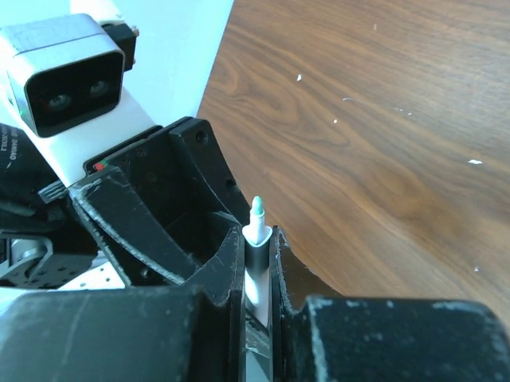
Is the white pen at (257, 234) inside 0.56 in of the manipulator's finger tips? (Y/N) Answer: N
